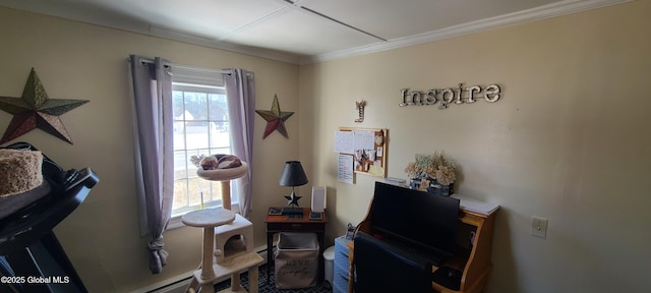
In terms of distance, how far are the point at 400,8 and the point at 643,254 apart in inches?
66.6

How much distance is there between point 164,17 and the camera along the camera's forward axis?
170cm

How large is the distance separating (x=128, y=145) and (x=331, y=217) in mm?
1862

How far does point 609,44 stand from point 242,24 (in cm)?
204

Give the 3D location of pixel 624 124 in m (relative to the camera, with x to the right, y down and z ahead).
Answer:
(1.43, -0.11, 1.27)

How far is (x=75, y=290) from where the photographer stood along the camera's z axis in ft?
4.88

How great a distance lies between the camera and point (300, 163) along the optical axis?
275 centimetres

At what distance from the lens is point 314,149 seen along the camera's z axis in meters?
2.86

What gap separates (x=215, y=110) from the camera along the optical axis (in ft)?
7.88

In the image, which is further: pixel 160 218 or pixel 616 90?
pixel 160 218

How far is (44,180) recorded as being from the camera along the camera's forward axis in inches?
48.5

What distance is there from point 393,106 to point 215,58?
5.17 ft

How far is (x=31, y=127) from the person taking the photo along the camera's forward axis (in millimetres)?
1557

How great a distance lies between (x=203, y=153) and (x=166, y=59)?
81cm

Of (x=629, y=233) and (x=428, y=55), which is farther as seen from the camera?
(x=428, y=55)

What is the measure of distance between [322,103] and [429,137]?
1.18 metres

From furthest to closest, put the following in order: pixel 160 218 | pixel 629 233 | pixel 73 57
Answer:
1. pixel 160 218
2. pixel 73 57
3. pixel 629 233

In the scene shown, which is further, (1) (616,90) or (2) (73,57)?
(2) (73,57)

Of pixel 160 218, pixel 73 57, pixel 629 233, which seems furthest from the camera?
pixel 160 218

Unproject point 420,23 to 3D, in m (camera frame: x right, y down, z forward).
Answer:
(0.61, -0.79, 1.70)

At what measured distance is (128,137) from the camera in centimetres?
190

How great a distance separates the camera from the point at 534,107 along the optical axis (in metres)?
1.50

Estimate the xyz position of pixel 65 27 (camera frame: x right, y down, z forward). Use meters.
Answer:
(-1.61, -0.73, 1.63)
